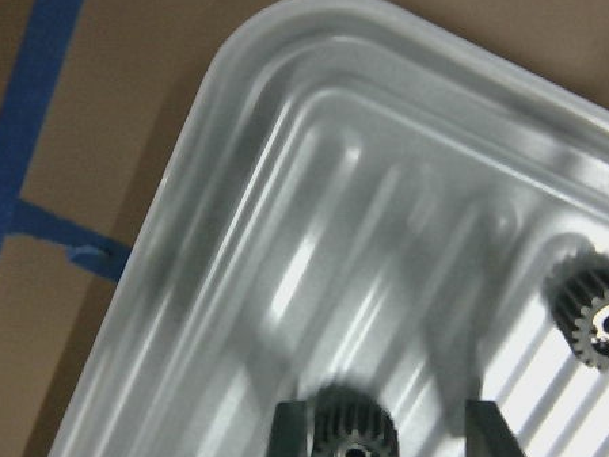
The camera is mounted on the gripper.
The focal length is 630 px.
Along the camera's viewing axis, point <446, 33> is 12.5 cm out.
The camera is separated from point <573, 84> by 13.5 cm.
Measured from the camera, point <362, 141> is 14.1 cm away.
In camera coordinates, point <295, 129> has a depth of 14.1 cm.
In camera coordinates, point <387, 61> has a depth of 13.4 cm.
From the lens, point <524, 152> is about 13.8 cm away.
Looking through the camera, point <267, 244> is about 14.9 cm away.
